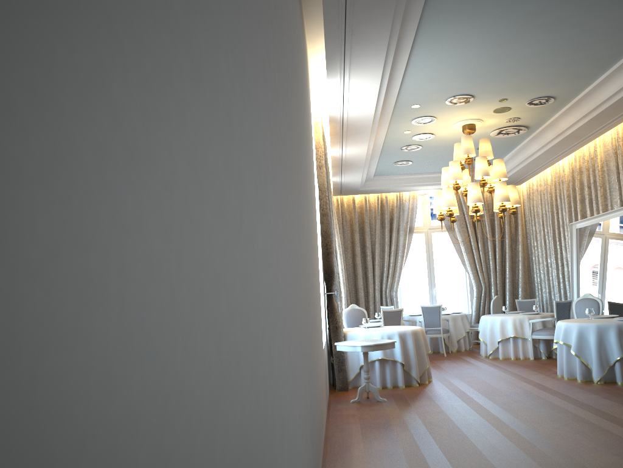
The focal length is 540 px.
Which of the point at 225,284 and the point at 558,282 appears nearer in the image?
the point at 225,284

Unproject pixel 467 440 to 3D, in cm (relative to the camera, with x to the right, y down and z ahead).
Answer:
(144, 191, 499)

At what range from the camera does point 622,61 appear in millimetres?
7171

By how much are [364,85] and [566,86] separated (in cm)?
331

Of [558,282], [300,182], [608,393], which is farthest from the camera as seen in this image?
[558,282]

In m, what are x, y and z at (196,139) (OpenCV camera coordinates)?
(-0.18, -0.15, 0.86)

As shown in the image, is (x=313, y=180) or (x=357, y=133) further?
(x=357, y=133)

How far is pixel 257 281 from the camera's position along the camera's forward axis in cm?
144

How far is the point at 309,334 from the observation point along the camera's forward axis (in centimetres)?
371

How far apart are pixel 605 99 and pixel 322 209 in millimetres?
4555

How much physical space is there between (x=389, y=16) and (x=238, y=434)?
4954mm

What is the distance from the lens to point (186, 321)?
0.75m

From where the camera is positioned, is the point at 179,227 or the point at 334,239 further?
the point at 334,239

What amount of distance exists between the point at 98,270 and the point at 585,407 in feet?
22.3

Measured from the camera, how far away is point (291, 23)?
355 centimetres

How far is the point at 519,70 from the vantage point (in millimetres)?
7359

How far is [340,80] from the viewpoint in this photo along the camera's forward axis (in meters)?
6.72

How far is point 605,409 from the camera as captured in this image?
5.98 m

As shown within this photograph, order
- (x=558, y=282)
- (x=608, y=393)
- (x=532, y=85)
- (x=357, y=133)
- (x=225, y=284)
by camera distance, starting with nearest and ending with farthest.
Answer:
(x=225, y=284), (x=608, y=393), (x=532, y=85), (x=357, y=133), (x=558, y=282)

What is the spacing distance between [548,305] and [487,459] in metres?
9.52

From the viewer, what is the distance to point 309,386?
137 inches

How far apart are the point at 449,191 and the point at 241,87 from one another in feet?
26.7

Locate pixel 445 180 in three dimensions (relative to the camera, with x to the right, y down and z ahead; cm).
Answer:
(237, -95, 960)
